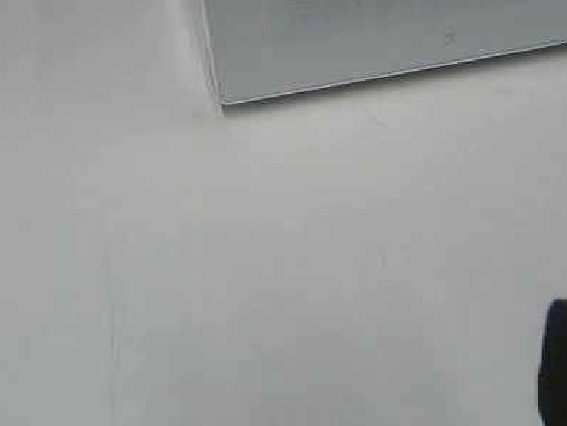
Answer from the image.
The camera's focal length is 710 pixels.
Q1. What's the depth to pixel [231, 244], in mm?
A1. Roughly 469 mm.

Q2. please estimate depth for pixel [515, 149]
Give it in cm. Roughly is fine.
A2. Roughly 51 cm.

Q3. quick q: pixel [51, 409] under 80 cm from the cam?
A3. Yes.

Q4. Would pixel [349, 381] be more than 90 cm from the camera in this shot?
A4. No.

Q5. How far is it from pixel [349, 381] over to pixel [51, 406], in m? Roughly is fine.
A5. Roughly 0.17 m.

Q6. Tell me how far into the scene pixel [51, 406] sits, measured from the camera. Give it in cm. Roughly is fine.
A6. Roughly 40 cm.

